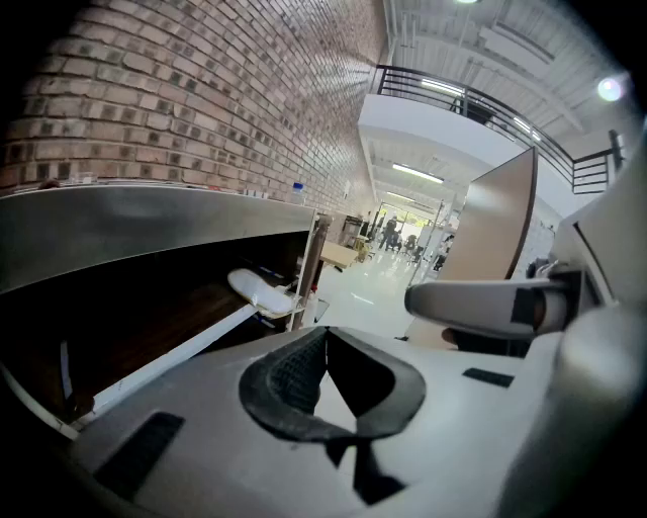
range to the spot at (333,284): 2.49 meters
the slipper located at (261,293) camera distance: 0.44 meters
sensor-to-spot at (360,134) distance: 2.14 meters
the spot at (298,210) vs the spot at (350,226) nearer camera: the spot at (298,210)
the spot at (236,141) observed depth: 0.57 meters
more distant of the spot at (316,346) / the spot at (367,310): the spot at (367,310)
